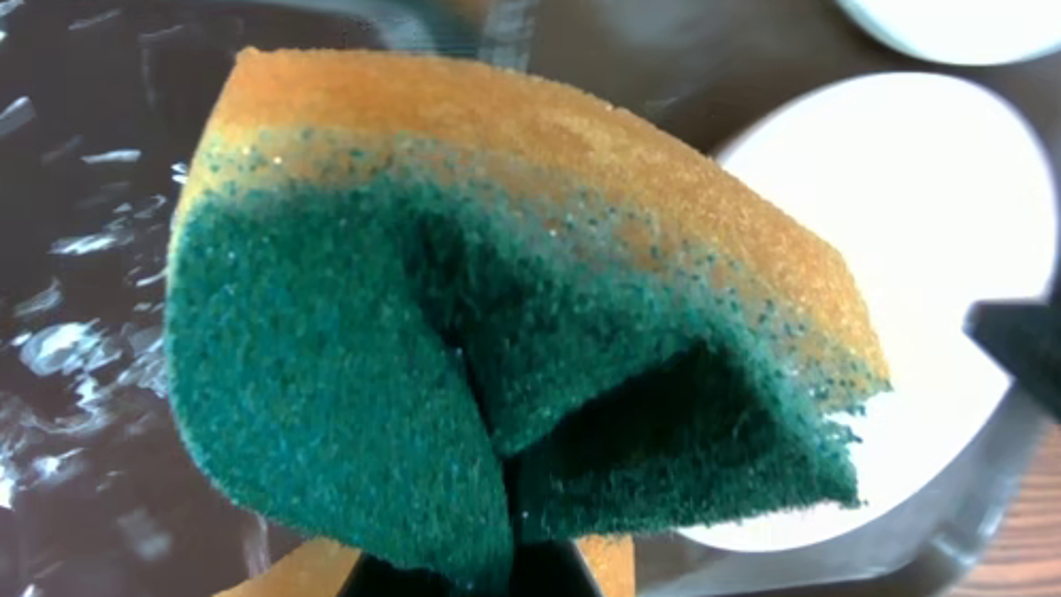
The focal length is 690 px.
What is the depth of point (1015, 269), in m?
0.28
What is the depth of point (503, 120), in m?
0.07
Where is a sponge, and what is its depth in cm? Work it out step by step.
Location: (525, 344)
Edge pixels: (174, 247), (835, 422)
Span in the image = √((835 - 174)² + (422 - 247)²) = 684 px
Real span ≈ 6.1 cm
Distance from the camera = focal length × real span / span in the image = 690 × 6.1 / 684 = 6.2 cm
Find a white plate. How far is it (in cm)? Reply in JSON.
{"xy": [898, 158], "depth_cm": 24.7}
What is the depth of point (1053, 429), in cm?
33.9
